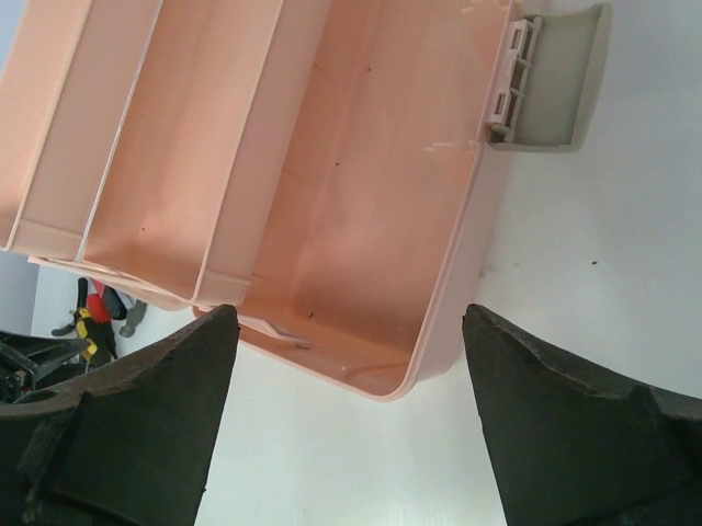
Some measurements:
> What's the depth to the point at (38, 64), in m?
about 0.403 metres
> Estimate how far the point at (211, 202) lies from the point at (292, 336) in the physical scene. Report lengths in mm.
about 132 millimetres
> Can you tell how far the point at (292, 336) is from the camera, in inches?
about 12.6 inches
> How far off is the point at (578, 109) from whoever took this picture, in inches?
about 9.5 inches
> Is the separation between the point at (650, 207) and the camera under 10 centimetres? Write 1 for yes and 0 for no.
0
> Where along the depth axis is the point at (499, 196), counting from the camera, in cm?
about 33.6 centimetres
